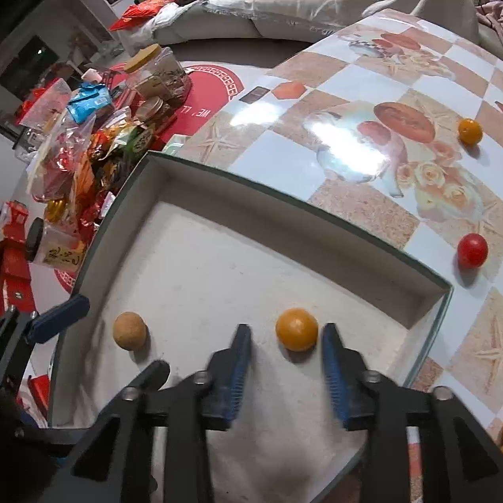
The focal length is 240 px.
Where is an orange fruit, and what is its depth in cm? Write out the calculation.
Location: (296, 327)
Endpoints: (275, 329), (317, 329)
Apparent size = 317 - 275 = 42 px
Real size ≈ 2.1 cm
Distance from the camera = focal length * real size / apparent size = 240 * 2.1 / 42 = 12.0 cm
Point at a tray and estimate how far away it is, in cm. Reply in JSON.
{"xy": [200, 249], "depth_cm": 15.2}
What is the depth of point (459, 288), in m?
0.12
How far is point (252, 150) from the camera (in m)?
0.17
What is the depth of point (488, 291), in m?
0.11
